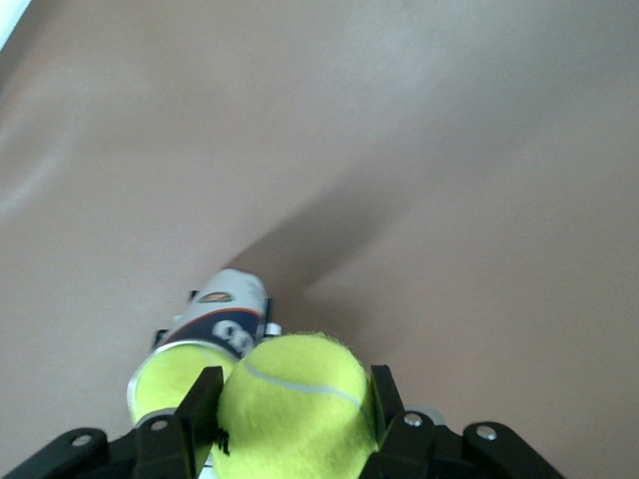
direct distance pixel column 572, row 46–pixel column 521, row 75 (centimetres) ... 5.7
direct distance pixel column 554, row 321–pixel column 465, row 168 (centimetres) ... 22.0
direct distance pixel column 446, row 160–pixel column 598, row 300 (centimetres) ... 25.3
pixel column 572, row 46 range from camera (centimetres) ... 39.7
pixel column 175, row 192 depth (from camera) (centimetres) ... 43.7
depth reading for pixel column 598, row 300 (centimetres) ... 45.7
range to pixel column 521, row 75 (centimetres) ... 40.4
